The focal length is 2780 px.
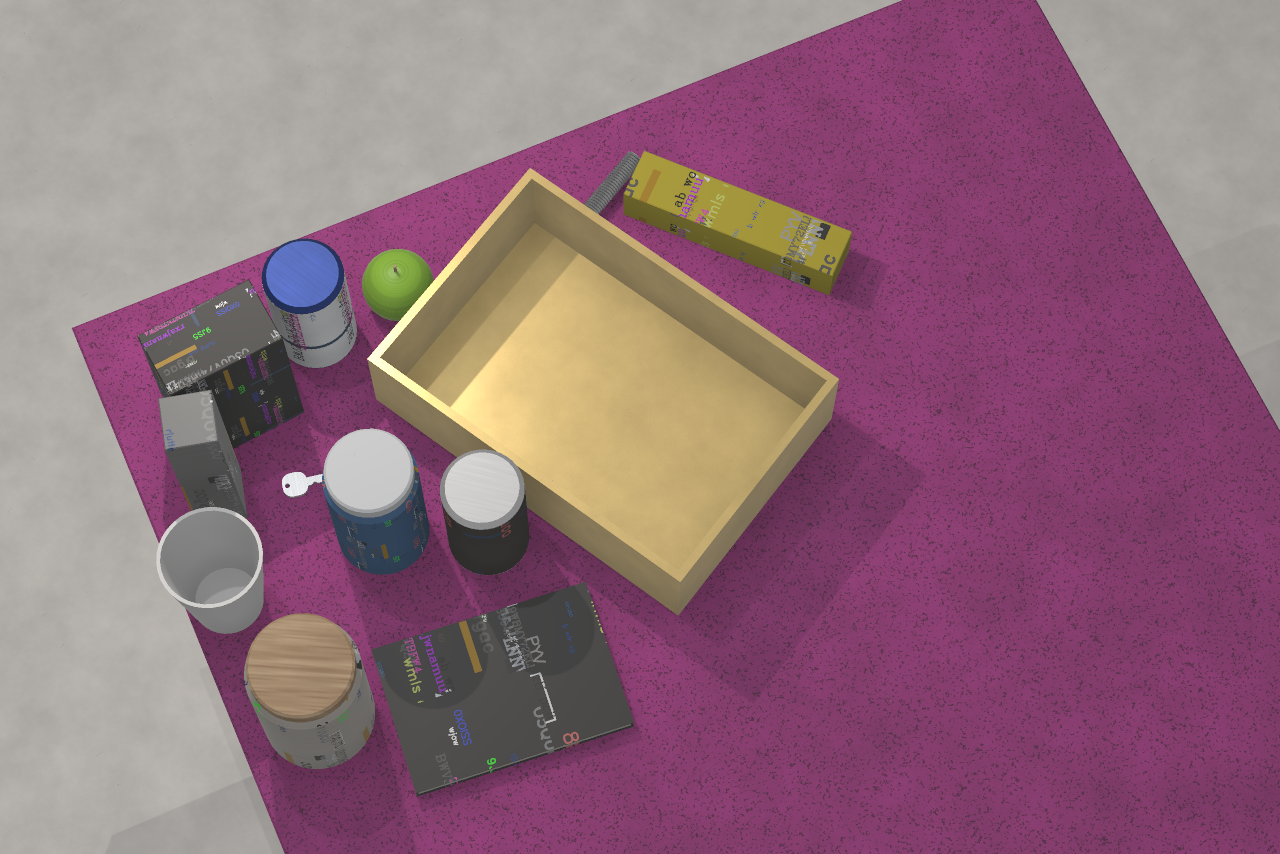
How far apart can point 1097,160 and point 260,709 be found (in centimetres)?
86.8

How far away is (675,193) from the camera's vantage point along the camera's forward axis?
233.7 centimetres

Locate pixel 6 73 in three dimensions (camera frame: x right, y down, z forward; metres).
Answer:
(-0.742, -0.414, 3.258)

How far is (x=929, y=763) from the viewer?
7.228 ft

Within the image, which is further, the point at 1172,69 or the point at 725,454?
the point at 1172,69

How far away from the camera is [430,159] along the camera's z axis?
3.221m

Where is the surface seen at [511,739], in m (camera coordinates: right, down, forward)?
(-0.101, 0.247, 2.195)

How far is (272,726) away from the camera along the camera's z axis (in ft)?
6.881

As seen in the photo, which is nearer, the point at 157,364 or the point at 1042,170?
the point at 157,364

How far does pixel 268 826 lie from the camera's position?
9.635 ft

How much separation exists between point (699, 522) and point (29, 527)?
106.5cm

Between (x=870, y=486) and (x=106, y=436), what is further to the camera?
(x=106, y=436)

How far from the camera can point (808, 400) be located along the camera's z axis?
2288mm

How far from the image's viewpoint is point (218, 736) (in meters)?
2.972

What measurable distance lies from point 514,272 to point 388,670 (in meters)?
0.365

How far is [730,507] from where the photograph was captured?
7.174 feet

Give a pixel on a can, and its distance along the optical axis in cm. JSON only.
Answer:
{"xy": [310, 302], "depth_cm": 221.0}

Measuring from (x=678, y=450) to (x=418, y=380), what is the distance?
22.5 cm
